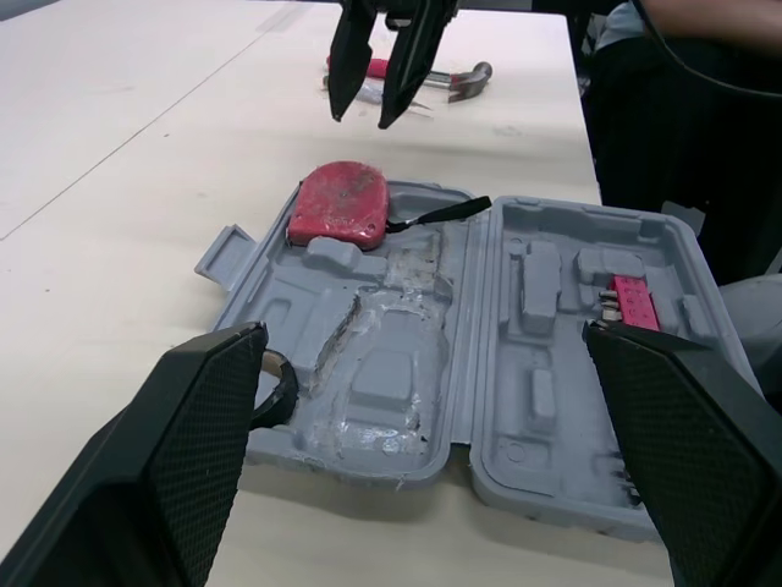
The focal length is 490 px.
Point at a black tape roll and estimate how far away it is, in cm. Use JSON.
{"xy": [275, 410], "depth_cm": 20.4}
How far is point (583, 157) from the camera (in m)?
0.394
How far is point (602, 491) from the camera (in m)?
0.190
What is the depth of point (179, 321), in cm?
26.3
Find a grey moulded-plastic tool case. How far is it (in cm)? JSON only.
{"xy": [433, 341], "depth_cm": 24.9}
